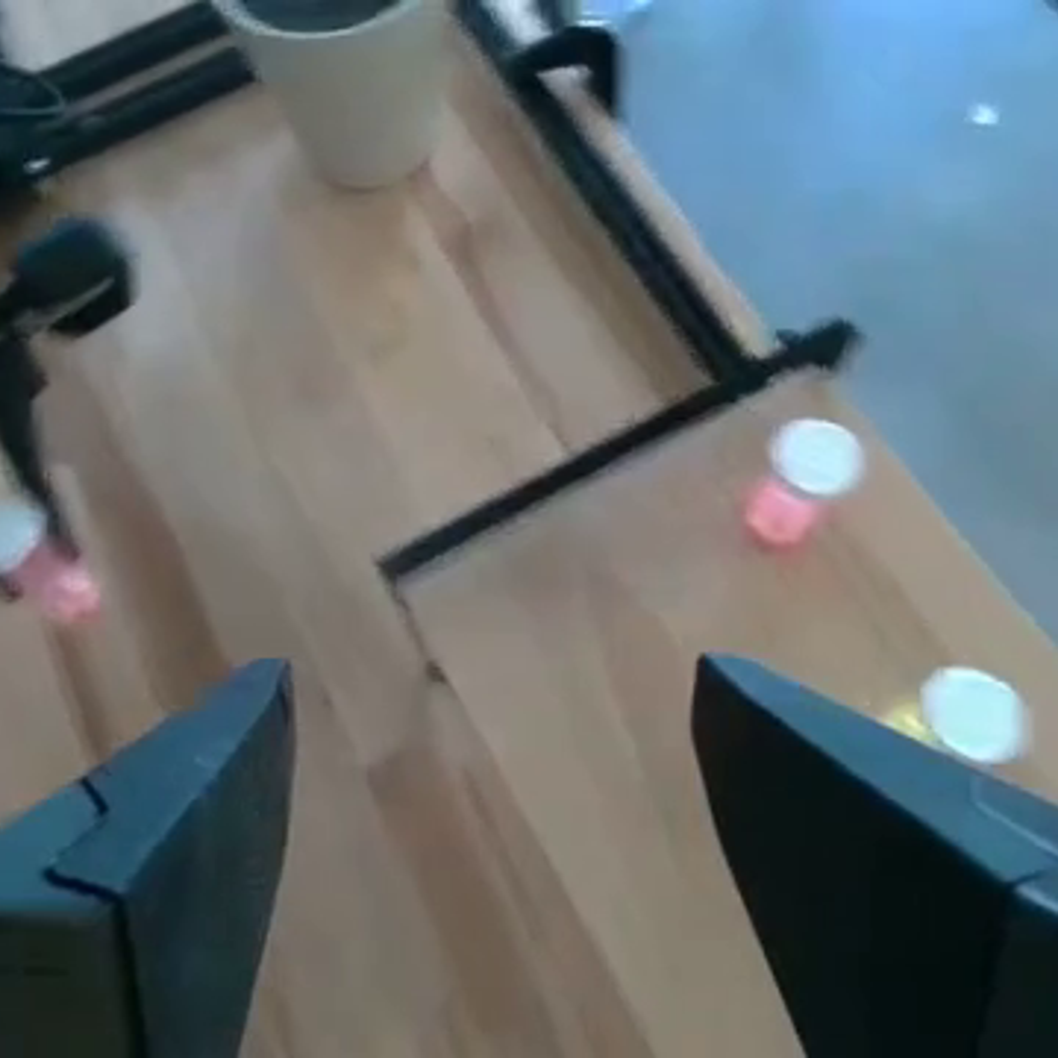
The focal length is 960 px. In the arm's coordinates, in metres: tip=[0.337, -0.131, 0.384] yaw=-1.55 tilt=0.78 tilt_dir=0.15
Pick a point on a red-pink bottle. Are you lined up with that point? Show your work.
Red-pink bottle: pixel (815, 474)
Going straight down, the gripper lands at: (540, 864)
Offset right in the picture ≈ 0.094 m
Offset up in the picture ≈ 0.114 m
Picture right, in the arm's axes = (cos(yaw), sin(yaw)) = (cos(-1.55), sin(-1.55)) = (0.021, -1.000)
Picture up, in the arm's axes = (-sin(yaw), cos(yaw)) = (1.000, 0.021)
Move = offset right × picture right + offset up × picture up = 0.094 × (0.021, -1.000) + 0.114 × (1.000, 0.021) = (0.116, -0.092) m
New position = tip + move = (0.337, -0.131) + (0.116, -0.092) = (0.453, -0.223) m
Length of the move = √(0.116² + (-0.092)²) = 0.148 m
Lined up (within 0.02 m)? 0.148 ≥ 0.02, so no
